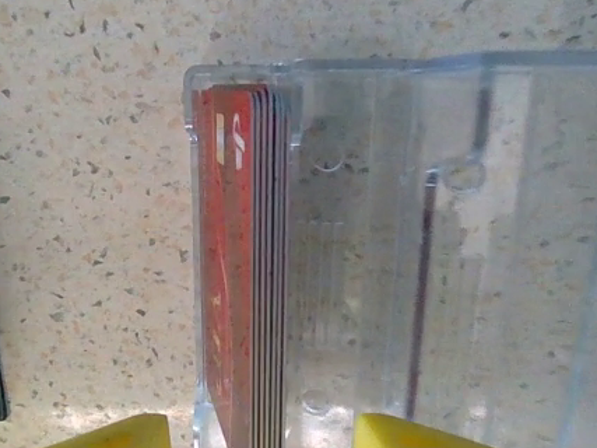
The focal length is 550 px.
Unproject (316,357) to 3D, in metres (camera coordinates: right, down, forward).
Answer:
(0.005, 0.039, 0.161)

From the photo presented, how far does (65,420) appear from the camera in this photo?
17.3 centimetres

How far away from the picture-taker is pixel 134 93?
146 mm

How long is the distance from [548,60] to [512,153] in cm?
2.3

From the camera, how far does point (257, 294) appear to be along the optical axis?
4.03 inches

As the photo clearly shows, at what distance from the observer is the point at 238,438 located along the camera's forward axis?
4.51 inches

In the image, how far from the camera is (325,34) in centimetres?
14.0

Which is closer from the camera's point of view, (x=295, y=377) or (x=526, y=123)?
(x=526, y=123)

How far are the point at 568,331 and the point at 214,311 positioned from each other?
0.322 feet

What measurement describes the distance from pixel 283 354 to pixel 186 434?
84 millimetres

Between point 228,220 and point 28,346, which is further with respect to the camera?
point 28,346

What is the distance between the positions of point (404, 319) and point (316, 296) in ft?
0.084

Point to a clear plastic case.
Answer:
[502,245]

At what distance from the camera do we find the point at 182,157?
150mm

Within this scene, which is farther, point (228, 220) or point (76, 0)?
point (76, 0)

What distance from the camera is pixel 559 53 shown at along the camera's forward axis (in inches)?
5.43

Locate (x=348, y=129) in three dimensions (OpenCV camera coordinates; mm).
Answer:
(13, -25, 145)

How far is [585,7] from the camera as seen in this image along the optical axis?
0.135 metres
